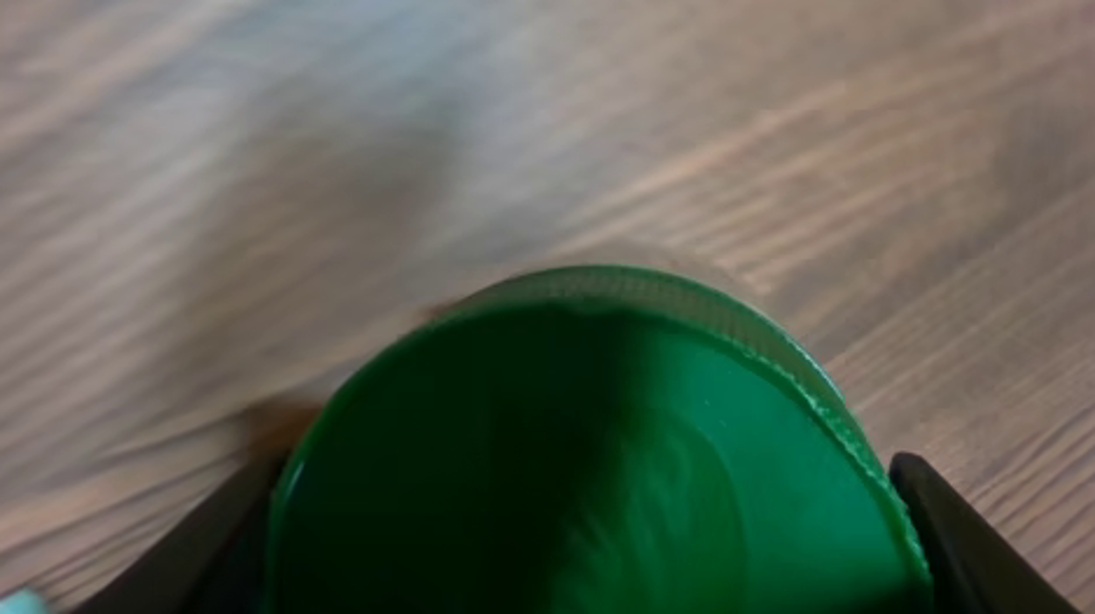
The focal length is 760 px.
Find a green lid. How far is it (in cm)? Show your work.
Location: (584, 477)
Endpoints: (292, 459), (873, 457)
Apparent size = √((873 − 292)² + (459 − 457)²) = 581 px
True size ≈ 5.6 cm
Depth = focal length × true size / apparent size = 760 × 5.6 / 581 = 7.3 cm
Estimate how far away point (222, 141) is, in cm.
21.4
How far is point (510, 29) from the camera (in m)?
0.229
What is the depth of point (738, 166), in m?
0.252
